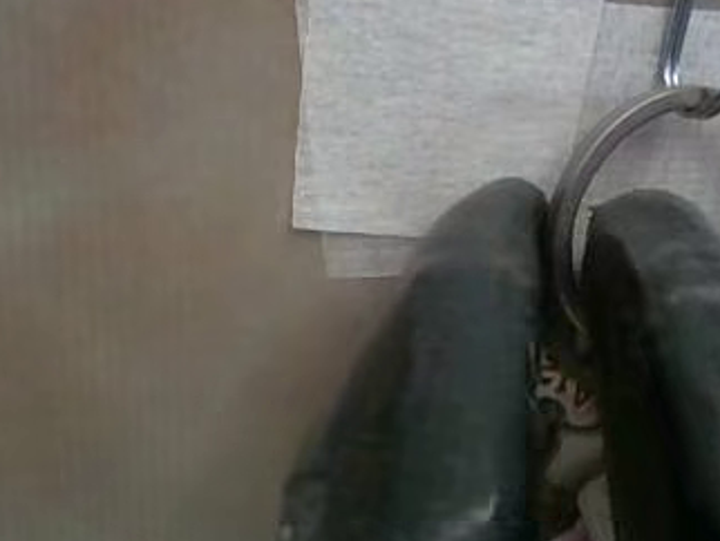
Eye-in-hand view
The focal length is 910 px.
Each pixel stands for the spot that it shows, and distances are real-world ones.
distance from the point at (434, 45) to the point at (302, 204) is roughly 0.023 meters
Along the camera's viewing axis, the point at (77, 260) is 0.100 meters out.
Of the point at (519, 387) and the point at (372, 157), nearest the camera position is the point at (519, 387).
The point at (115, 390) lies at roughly 0.107 meters from the camera.
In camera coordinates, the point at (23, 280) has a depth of 0.099 meters.
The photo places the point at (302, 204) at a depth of 0.103 meters.
